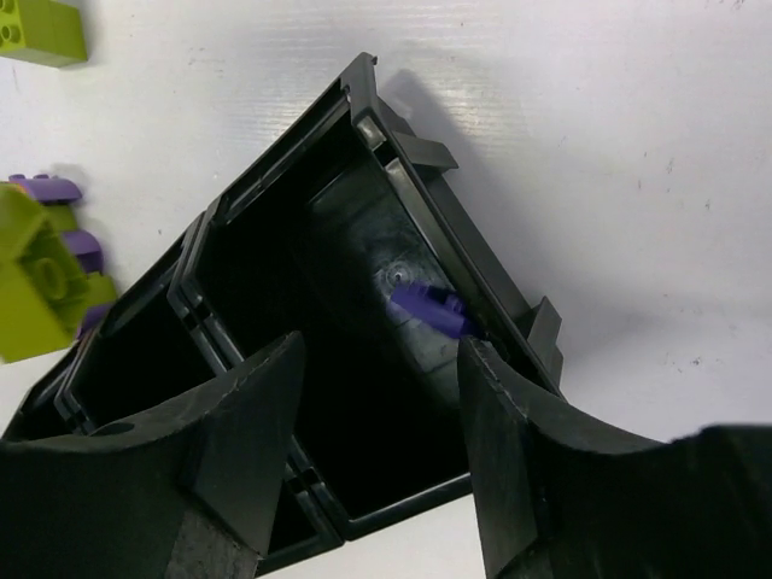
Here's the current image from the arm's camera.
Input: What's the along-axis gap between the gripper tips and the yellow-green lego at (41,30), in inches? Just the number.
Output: 8.4
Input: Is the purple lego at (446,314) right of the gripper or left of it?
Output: right
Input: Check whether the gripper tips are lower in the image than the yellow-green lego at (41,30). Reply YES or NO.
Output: YES
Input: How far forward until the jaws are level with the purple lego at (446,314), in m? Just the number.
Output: 0.024
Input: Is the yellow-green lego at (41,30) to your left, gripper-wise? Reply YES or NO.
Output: YES
